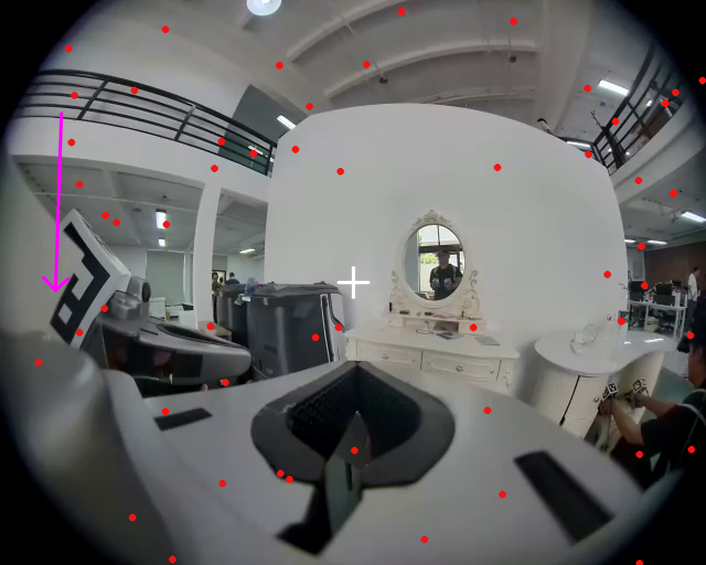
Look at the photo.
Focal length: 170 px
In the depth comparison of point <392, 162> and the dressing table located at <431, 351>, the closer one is the dressing table located at <431, 351>.
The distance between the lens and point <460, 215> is 40.2 inches.
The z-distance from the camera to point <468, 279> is 39.7 inches.
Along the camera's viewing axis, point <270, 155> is 91.2 inches out.
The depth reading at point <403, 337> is 37.6 inches.
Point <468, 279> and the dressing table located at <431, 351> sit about 22.6 inches from each other.
